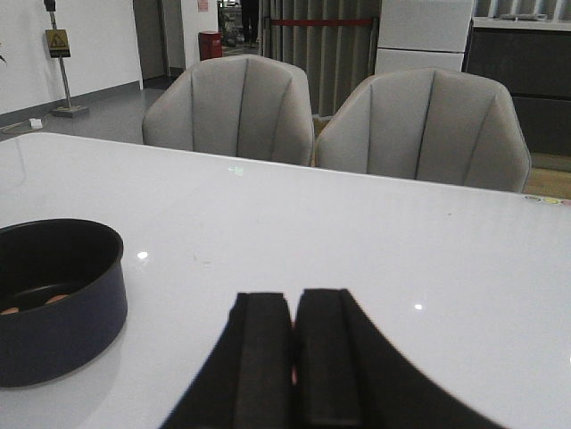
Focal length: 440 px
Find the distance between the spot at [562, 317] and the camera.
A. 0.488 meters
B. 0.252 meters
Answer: A. 0.488 meters
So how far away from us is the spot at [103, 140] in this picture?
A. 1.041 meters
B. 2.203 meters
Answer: A. 1.041 meters
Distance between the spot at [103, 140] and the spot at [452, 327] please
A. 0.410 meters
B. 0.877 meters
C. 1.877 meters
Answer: B. 0.877 meters
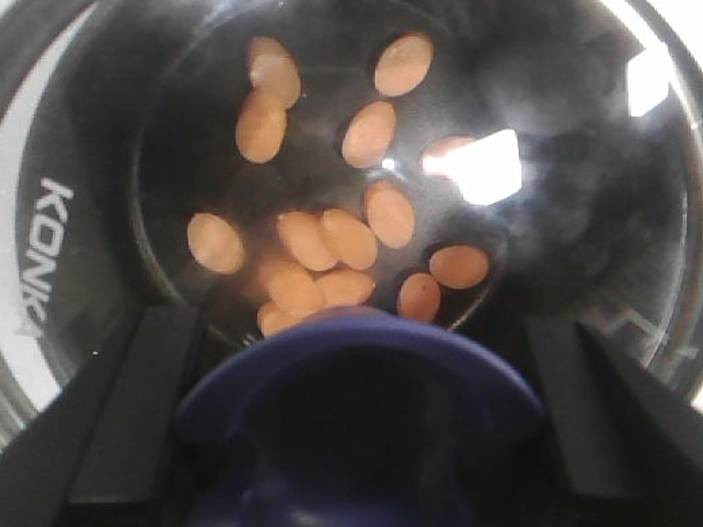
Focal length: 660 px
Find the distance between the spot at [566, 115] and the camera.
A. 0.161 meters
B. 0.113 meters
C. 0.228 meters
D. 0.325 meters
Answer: C. 0.228 meters
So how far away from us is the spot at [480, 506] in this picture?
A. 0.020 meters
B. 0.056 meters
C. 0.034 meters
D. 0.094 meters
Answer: D. 0.094 meters
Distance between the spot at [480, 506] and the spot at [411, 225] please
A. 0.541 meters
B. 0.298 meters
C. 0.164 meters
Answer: C. 0.164 meters
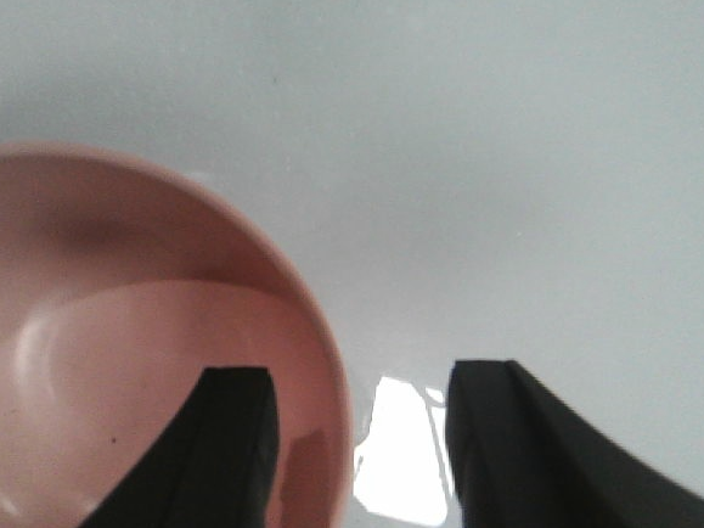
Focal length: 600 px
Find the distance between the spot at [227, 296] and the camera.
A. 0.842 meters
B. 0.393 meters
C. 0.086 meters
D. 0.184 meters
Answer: D. 0.184 meters
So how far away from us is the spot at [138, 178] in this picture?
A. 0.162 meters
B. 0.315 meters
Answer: A. 0.162 meters
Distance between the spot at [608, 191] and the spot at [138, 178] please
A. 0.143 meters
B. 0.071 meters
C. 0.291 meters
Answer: A. 0.143 meters
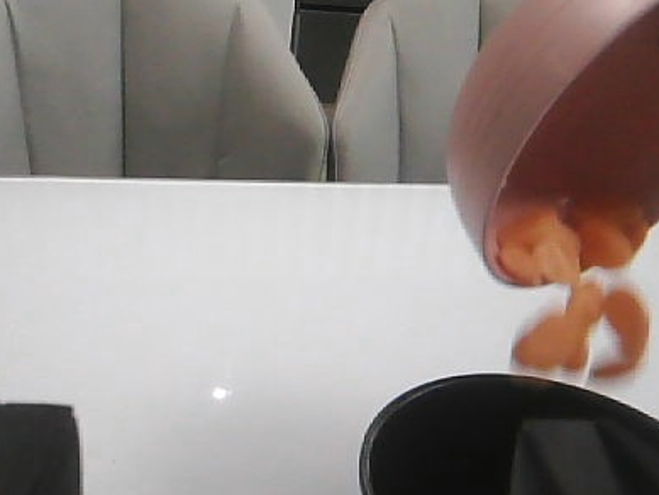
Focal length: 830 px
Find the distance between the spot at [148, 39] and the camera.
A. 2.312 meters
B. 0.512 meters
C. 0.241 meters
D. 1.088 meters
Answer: D. 1.088 meters
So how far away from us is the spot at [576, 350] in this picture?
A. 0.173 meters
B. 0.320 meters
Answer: B. 0.320 meters
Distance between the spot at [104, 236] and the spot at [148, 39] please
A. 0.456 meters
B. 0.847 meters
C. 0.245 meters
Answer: A. 0.456 meters
